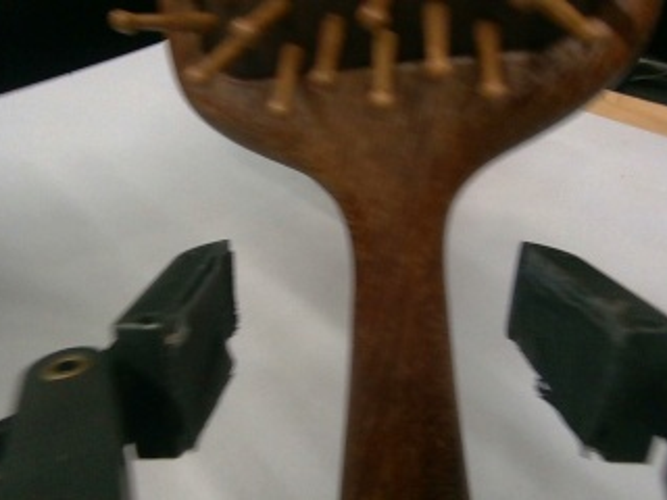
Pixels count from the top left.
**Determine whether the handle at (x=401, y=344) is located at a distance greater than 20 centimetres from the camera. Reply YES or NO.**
NO

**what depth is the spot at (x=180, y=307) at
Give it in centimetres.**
Approximately 7.4 centimetres.

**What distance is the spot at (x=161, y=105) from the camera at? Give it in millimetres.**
It's 414 millimetres away.

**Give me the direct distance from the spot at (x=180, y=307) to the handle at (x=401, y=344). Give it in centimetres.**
Roughly 3.7 centimetres.

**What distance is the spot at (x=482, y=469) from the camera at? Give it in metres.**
0.178 metres from the camera.

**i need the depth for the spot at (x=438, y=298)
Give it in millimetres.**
Somewhere near 79 millimetres.

